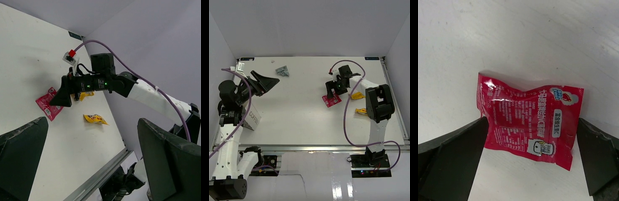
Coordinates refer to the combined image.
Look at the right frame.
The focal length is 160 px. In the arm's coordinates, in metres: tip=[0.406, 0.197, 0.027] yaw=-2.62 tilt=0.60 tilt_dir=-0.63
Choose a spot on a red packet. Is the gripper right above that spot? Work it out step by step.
Red packet: at (530, 121)
Going straight down, the gripper lands at: (531, 121)
Offset right in the picture ≈ 0.002 m
Offset up in the picture ≈ 0.005 m
Picture right, in the arm's axes = (cos(yaw), sin(yaw)) = (cos(-2.62), sin(-2.62)) = (-0.867, -0.498)
Picture up, in the arm's axes = (-sin(yaw), cos(yaw)) = (0.498, -0.867)
Move = offset right × picture right + offset up × picture up = 0.002 × (-0.867, -0.498) + 0.005 × (0.498, -0.867) = (0.001, -0.005) m
Target = tip + move = (0.406, 0.197) + (0.001, -0.005) = (0.407, 0.192) m
Distance to move = √(0.001² + (-0.005)²) = 0.005 m
Lined up (within 0.02 m)? 0.005 < 0.02, so yes
